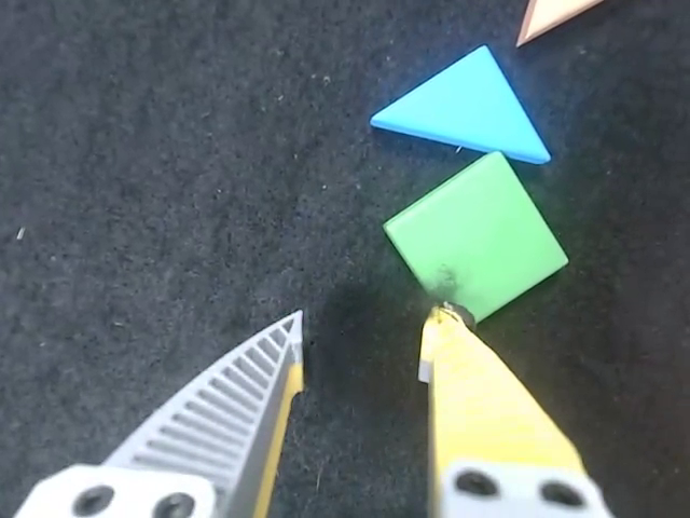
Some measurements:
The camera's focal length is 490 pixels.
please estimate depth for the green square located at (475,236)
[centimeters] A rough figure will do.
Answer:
Approximately 13 centimeters.
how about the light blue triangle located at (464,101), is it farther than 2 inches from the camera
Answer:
Yes.
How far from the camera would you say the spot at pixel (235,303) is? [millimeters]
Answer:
Approximately 134 millimeters.
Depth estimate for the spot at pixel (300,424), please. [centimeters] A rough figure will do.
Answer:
Approximately 14 centimeters.
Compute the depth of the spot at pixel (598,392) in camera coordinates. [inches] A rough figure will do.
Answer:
Approximately 5 inches.
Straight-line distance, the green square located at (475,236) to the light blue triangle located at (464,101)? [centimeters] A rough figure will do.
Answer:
Approximately 3 centimeters.
